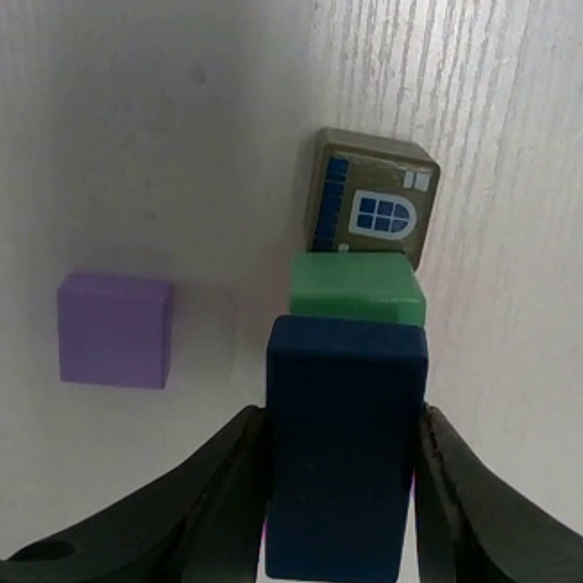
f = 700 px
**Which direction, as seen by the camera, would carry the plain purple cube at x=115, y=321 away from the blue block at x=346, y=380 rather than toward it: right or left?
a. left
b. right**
a

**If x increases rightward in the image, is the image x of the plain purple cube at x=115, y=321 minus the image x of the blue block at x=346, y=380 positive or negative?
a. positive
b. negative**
b

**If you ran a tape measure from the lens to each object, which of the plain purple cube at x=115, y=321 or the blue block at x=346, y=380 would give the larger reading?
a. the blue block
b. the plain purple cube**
b

